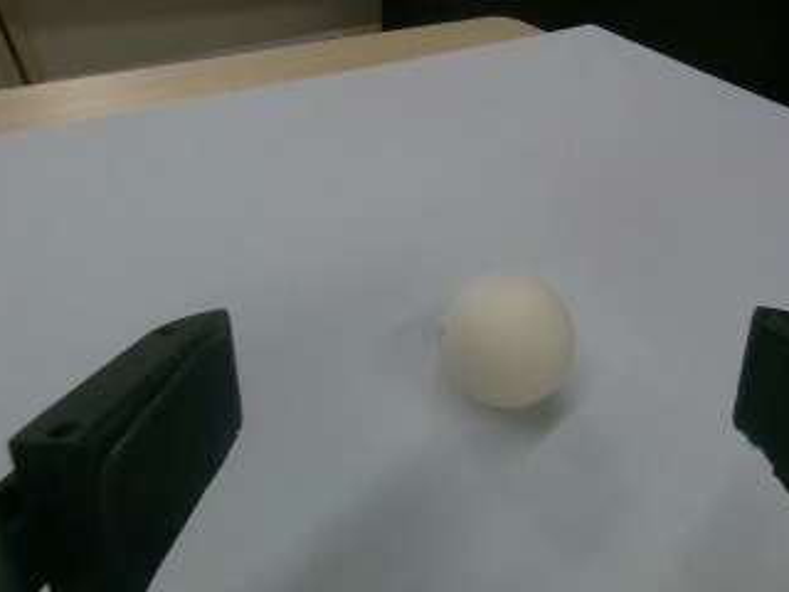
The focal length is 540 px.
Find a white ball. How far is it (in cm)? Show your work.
Pixel: (506, 334)
Endpoints: (442, 340), (573, 340)
Size in the image = 573 - 442 = 131 px
Actual size ≈ 3.7 cm
Distance = focal length · actual size / size in the image = 540 · 3.7 / 131 = 15.3 cm
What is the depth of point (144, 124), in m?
0.263
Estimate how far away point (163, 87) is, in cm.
33.4
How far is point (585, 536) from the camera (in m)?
0.141
